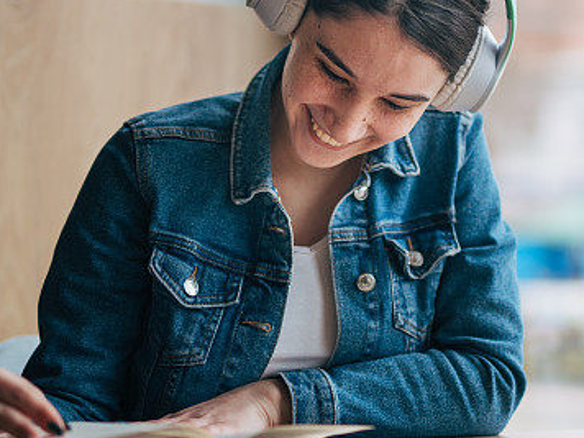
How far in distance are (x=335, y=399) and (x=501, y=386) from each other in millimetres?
237

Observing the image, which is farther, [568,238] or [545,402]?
[568,238]

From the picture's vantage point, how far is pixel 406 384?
1.54m

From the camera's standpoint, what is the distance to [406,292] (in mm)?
1654

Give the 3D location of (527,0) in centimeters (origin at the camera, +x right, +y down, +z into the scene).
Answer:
(52, -48, 281)

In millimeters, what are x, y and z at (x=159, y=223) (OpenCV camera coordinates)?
(-156, 5, 1570)

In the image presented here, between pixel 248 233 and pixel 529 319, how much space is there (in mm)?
996

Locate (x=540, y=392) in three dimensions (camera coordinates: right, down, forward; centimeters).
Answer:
(49, 34, 255)

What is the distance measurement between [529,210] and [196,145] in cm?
154

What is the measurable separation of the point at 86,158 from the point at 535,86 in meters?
1.16

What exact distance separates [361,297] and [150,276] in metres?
0.26

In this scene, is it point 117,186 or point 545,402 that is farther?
point 545,402

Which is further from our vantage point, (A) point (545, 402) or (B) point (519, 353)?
(A) point (545, 402)

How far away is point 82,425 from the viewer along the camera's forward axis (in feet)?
4.34

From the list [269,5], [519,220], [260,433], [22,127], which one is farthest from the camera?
[519,220]

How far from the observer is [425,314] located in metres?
1.67

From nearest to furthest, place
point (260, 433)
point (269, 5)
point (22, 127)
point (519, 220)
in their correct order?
point (260, 433)
point (269, 5)
point (22, 127)
point (519, 220)

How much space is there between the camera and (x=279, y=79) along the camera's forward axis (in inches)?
68.6

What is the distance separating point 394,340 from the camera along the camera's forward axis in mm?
1653

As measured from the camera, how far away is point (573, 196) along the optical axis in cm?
311

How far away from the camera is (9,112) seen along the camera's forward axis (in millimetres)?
2394

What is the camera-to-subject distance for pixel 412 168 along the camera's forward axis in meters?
1.69

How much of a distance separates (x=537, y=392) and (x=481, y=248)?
96cm
